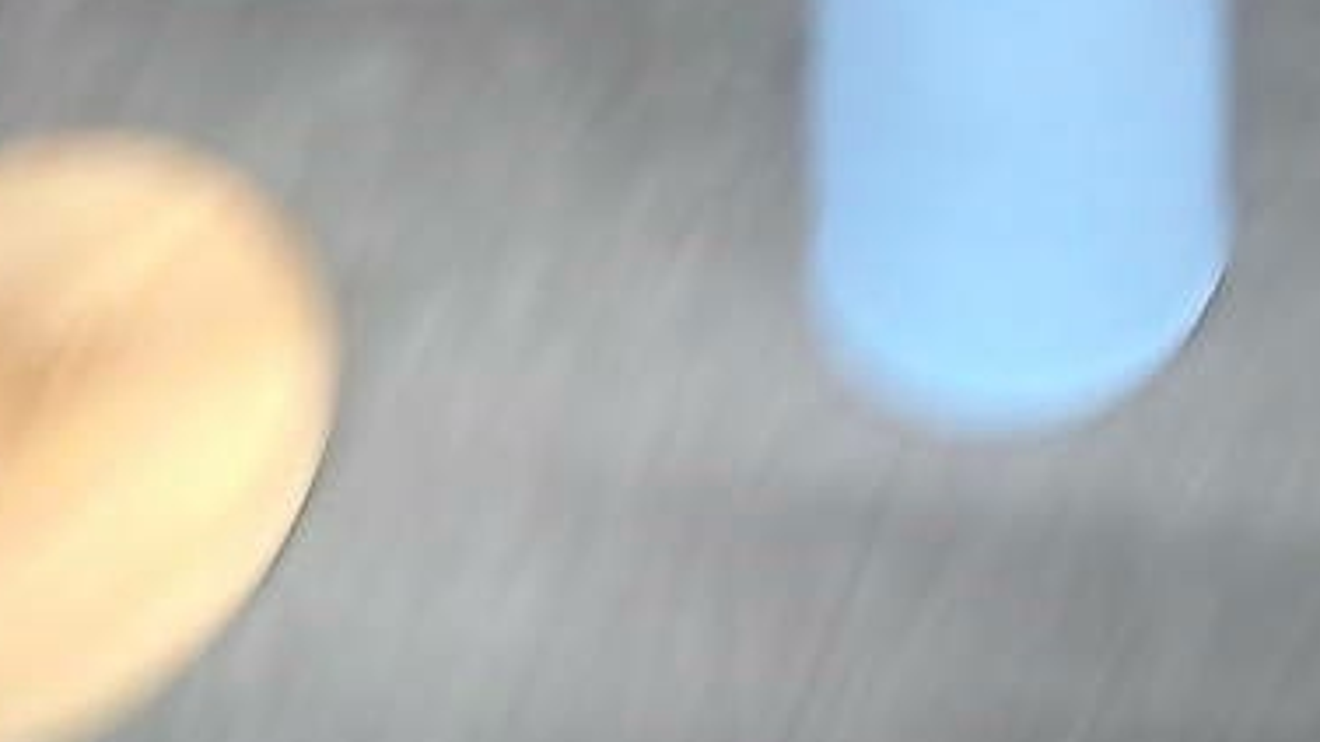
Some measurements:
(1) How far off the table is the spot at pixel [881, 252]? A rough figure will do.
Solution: 3 centimeters.
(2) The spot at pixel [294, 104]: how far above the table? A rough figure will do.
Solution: 0 centimeters.
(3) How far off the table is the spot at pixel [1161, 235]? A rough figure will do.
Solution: 3 centimeters.
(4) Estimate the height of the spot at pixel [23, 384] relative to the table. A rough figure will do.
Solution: 2 centimeters.
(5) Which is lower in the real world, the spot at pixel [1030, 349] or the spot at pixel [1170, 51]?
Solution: The spot at pixel [1030, 349].
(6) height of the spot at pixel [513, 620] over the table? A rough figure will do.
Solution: 0 centimeters.
